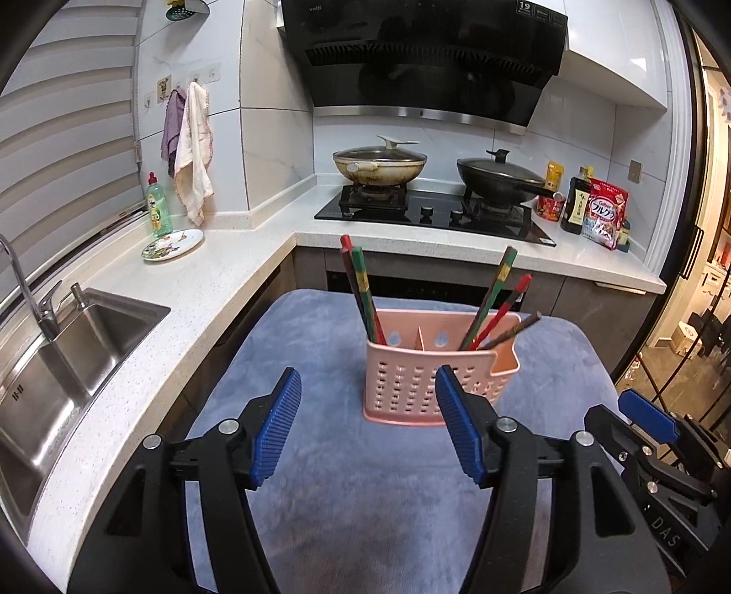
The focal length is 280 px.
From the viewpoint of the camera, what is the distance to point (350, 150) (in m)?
0.853

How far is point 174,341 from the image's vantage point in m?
0.366

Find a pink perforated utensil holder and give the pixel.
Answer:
(425, 379)

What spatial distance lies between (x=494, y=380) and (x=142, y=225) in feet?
3.503

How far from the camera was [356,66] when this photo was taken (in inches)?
29.96

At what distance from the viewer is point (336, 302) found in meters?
0.562

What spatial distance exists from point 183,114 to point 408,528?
97.7cm

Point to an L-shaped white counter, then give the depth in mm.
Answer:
(219,270), 551 mm

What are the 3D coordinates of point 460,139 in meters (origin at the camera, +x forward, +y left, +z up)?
(1.002, -0.393, 0.659)

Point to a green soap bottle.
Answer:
(159, 208)

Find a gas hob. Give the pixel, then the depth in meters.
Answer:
[434,214], 0.846 meters

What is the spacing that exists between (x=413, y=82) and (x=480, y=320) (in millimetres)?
950

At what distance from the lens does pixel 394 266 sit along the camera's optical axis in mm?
744

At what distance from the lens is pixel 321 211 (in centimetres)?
84.2

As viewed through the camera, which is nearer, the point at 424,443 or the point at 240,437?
the point at 240,437

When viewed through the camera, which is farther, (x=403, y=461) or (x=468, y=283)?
(x=468, y=283)

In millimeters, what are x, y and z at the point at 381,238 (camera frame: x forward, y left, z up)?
(697, -38, 146)

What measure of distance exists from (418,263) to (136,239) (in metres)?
0.917

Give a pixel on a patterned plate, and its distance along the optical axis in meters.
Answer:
(172, 245), 0.648 meters

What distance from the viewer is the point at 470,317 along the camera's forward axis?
0.311 m

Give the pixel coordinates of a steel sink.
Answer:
(59,366)

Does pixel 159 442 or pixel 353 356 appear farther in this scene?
pixel 353 356

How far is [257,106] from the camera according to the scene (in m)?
0.624
